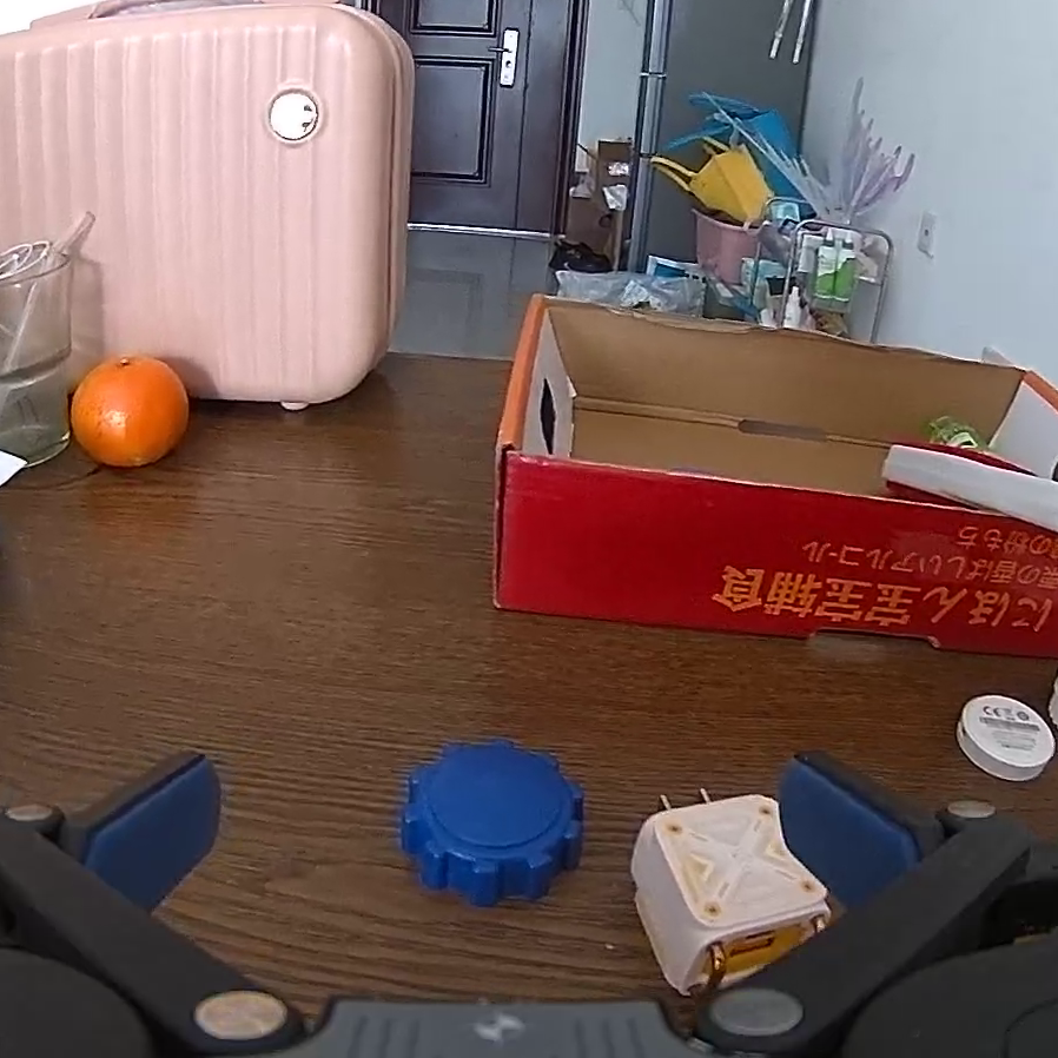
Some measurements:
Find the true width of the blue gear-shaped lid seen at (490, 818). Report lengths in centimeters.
5.1 cm.
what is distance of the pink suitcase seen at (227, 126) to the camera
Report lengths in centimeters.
41.0 cm.
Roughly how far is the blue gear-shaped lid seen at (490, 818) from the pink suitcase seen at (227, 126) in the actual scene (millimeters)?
368 mm.
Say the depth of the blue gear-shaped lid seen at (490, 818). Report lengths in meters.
0.240 m.
